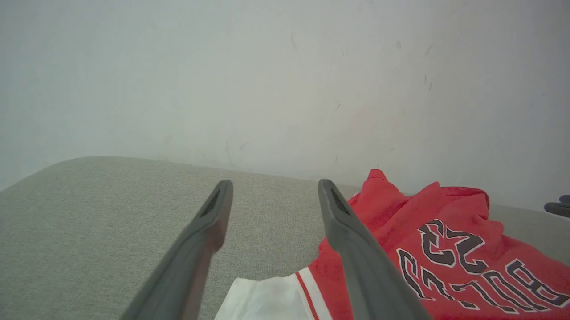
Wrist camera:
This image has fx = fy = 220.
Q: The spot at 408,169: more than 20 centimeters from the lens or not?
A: Yes
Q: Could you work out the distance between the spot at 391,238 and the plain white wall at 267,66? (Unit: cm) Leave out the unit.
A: 37.6
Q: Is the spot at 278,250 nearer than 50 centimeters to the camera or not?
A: Yes
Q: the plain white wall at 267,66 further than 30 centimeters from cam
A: Yes
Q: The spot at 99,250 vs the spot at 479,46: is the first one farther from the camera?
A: No
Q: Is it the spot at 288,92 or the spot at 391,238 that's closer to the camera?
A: spot at 391,238
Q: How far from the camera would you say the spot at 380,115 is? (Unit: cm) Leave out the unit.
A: 49.2
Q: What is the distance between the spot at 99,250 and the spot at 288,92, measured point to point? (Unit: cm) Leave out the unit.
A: 39.8
